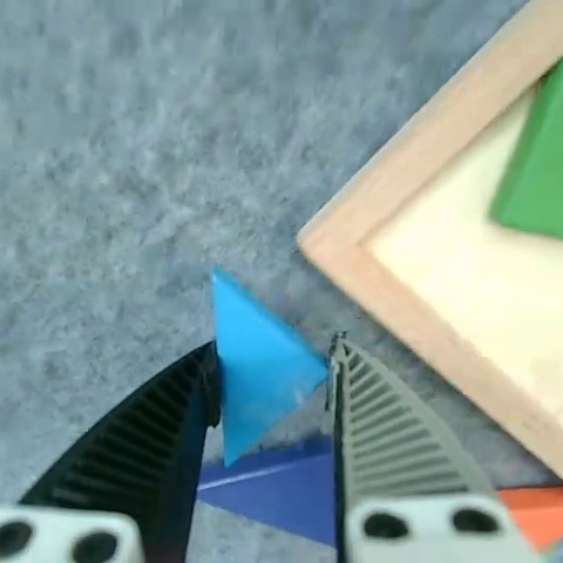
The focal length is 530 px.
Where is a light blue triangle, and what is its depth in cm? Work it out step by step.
Location: (273, 370)
Opposite edges: (222, 367), (324, 360)
Apparent span = sqrt((324 - 222)**2 + (367 - 360)**2) = 102 px
Real span ~ 2.4 cm
Distance from the camera = focal length * real span / apparent span = 530 * 2.4 / 102 = 12.5 cm
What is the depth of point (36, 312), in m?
0.137
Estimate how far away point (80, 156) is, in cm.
11.8
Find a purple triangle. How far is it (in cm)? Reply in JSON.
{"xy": [282, 489], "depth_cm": 15.2}
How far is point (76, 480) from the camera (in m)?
0.085
